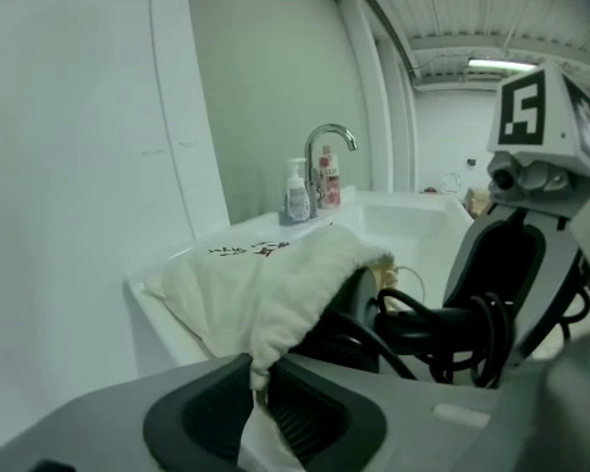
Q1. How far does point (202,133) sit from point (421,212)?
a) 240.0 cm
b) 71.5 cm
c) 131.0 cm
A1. b

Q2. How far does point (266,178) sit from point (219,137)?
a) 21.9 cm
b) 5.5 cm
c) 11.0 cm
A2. a

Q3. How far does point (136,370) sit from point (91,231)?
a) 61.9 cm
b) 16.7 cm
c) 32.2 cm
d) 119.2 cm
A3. c

